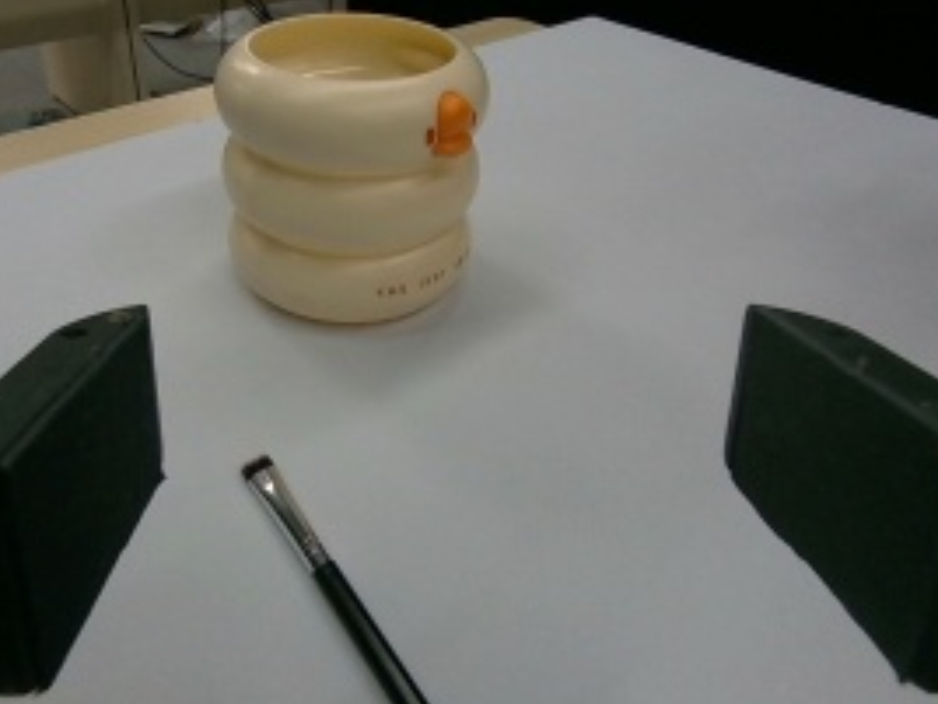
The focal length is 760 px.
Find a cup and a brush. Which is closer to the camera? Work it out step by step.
Cup: at (355, 169), depth ≈ 26.2 cm
Brush: at (334, 586), depth ≈ 20.8 cm
Compare the depths: 20.8 < 26.2
Closer: brush
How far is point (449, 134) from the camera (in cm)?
26.0
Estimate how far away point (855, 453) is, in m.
0.065
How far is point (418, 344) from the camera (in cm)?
29.9
